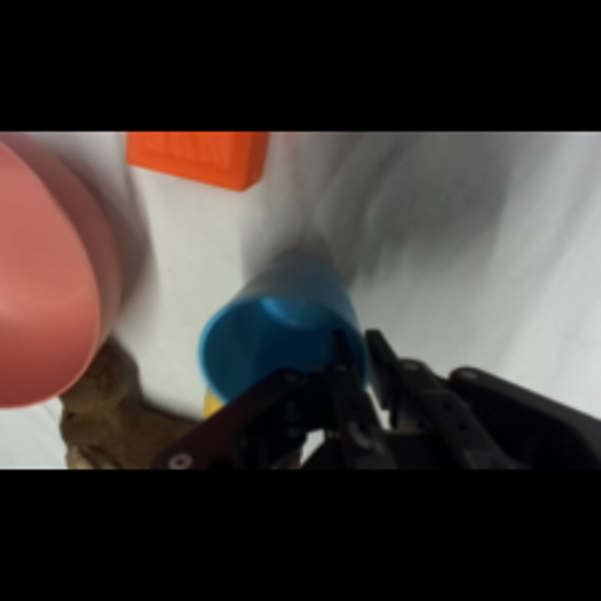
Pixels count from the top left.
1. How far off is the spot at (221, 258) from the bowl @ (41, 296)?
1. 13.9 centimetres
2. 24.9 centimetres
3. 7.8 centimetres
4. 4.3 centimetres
1. 13.9 centimetres
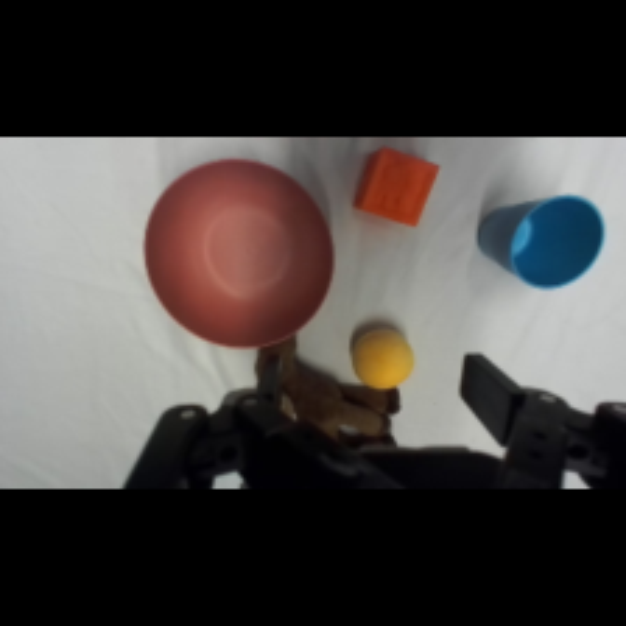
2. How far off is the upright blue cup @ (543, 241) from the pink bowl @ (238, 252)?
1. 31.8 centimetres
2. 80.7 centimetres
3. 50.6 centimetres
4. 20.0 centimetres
1. 31.8 centimetres
